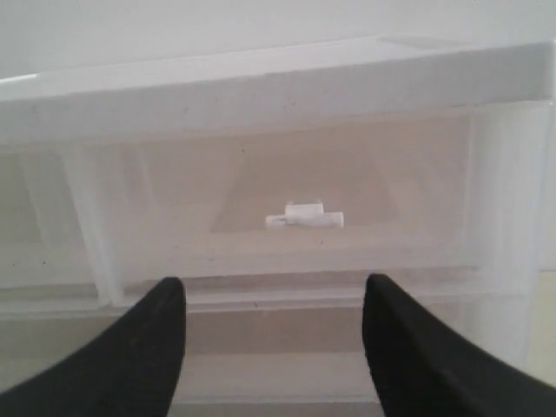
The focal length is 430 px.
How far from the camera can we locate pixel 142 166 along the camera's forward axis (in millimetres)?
175

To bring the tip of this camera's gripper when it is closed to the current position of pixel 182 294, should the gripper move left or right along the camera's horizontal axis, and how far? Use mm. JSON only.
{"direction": "left", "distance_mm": 22}

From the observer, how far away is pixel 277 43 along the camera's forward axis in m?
0.383

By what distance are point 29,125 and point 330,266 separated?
0.134m

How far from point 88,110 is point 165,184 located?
42 millimetres

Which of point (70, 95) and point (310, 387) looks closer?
point (70, 95)

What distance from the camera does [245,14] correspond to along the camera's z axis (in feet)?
1.237

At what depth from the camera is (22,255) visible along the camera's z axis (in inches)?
7.70

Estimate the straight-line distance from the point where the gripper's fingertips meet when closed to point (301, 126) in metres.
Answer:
0.064

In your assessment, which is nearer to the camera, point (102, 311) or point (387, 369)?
point (387, 369)

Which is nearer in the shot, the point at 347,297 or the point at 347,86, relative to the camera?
the point at 347,86

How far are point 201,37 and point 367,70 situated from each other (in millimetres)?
280

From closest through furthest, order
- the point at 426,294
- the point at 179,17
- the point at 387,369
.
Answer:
1. the point at 387,369
2. the point at 426,294
3. the point at 179,17

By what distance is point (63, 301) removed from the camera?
0.200 meters

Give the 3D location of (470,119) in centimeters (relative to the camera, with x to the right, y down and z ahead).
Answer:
(6.9, -2.5, 15.3)

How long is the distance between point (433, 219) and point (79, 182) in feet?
0.486

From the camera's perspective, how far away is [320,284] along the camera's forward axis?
0.193m

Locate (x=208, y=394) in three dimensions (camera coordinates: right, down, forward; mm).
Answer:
(-36, 107, 225)

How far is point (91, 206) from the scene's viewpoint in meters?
0.181

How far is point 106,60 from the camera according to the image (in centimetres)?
40.1

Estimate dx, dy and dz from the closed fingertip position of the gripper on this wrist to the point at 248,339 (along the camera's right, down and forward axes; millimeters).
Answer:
(-14, 43, 97)

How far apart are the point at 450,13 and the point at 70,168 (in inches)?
12.97

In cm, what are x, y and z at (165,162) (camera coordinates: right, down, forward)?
(-4.6, -1.2, 17.7)

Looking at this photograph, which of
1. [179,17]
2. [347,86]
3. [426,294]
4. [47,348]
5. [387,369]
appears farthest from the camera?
[179,17]

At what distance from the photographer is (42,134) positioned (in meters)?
0.163

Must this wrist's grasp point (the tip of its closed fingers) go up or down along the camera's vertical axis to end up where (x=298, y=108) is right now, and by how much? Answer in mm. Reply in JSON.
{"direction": "up", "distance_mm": 61}

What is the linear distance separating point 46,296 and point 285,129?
0.140 meters
